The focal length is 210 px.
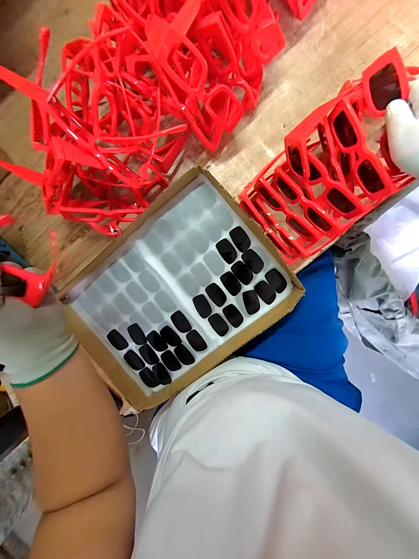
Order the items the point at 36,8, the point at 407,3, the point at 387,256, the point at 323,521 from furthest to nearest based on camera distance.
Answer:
the point at 387,256 → the point at 36,8 → the point at 407,3 → the point at 323,521

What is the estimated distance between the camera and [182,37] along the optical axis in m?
0.257

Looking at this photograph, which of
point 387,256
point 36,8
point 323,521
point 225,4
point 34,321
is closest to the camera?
point 323,521

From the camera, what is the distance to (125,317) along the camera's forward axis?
1.497ft

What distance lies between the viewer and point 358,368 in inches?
48.39

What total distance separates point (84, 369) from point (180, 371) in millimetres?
238

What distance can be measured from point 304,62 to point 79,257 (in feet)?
1.909

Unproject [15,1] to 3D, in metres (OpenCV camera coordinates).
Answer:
(-0.384, -0.551, 0.417)

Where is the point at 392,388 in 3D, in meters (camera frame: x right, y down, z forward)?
(1.024, 0.610, 1.174)

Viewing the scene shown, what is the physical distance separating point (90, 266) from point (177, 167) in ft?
0.878

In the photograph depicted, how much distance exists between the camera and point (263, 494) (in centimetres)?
21.2

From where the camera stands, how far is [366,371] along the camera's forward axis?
50.18 inches

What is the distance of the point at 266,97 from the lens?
1.302ft

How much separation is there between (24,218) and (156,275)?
32.0 cm

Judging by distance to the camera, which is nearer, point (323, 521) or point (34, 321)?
point (323, 521)

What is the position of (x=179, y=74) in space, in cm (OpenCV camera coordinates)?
(-4.1, -27.6, 28.3)

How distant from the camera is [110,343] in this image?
1.518ft

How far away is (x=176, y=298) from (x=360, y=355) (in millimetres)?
1378

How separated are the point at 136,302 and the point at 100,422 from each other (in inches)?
8.61

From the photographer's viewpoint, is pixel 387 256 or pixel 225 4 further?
pixel 387 256

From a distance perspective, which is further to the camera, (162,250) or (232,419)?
(162,250)

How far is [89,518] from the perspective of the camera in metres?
0.227

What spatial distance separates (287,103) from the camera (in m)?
0.397
